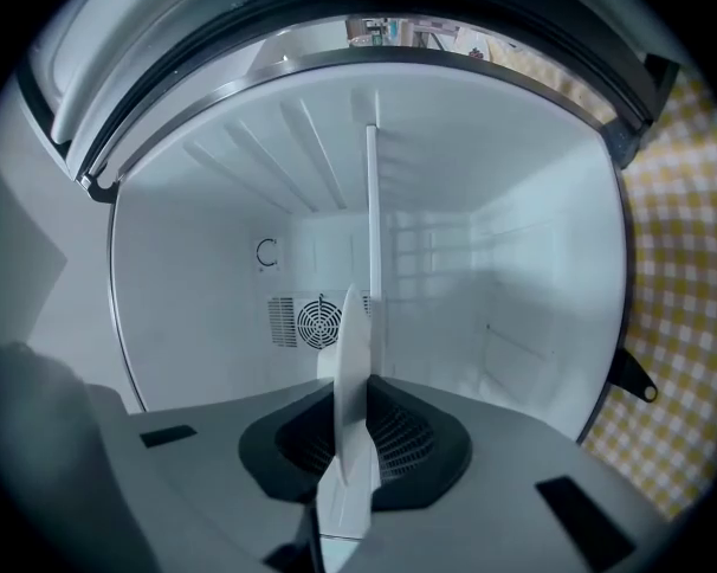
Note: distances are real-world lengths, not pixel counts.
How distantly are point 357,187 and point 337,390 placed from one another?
0.621ft

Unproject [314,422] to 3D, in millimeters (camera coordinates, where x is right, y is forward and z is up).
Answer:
(-20, 66, -60)

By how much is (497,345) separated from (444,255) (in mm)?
149

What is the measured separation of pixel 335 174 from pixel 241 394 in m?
0.34

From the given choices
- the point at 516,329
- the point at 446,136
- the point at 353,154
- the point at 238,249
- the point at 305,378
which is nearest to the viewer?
the point at 446,136

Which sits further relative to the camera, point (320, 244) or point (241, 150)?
point (320, 244)

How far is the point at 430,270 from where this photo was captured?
260mm

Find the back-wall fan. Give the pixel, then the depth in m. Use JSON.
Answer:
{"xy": [317, 321], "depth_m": 0.275}

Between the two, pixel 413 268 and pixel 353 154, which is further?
pixel 413 268

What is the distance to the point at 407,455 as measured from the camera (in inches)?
2.48

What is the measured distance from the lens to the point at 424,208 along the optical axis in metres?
0.24

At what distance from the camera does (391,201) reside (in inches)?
8.58

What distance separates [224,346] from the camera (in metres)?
0.22

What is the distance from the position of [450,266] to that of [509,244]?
0.304 feet

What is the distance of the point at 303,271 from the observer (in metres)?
0.28

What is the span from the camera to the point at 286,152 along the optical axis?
0.370 feet

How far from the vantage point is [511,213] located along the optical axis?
0.16 metres

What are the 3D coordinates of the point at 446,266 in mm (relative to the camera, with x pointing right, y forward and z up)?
(134, 257, 30)
